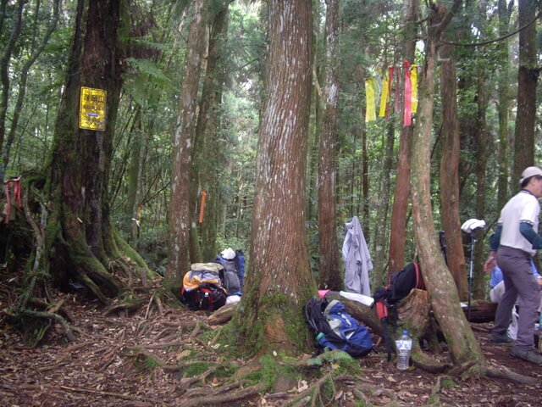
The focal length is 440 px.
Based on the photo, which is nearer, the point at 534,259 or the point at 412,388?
the point at 412,388

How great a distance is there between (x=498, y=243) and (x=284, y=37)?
3.97 m

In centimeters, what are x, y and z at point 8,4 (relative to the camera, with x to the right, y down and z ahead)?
(-709, -537, 1189)

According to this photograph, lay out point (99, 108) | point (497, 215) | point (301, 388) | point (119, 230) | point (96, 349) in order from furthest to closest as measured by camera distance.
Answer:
point (119, 230), point (497, 215), point (99, 108), point (96, 349), point (301, 388)

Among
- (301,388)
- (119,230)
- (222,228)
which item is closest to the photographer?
(301,388)

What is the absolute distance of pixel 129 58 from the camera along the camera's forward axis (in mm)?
8422

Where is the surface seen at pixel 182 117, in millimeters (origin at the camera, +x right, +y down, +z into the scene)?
(-1787, -1735, 8875)

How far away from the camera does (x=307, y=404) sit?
4203 millimetres

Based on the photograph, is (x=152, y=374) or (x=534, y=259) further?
(x=534, y=259)

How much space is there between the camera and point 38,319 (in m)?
6.46

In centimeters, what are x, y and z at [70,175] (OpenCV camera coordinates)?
(-374, -53, 821)

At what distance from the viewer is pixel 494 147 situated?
1448 cm

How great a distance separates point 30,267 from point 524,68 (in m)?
10.3

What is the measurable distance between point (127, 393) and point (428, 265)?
3.78m

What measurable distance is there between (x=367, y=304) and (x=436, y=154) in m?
9.31

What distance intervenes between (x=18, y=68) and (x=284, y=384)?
575 inches

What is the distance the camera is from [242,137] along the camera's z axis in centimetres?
3002

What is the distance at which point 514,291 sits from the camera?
5945 mm

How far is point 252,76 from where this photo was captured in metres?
17.7

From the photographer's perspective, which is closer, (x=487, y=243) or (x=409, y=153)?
(x=409, y=153)

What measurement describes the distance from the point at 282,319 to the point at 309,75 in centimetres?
303

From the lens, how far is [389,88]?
7859 millimetres

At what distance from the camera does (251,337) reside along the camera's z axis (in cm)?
518
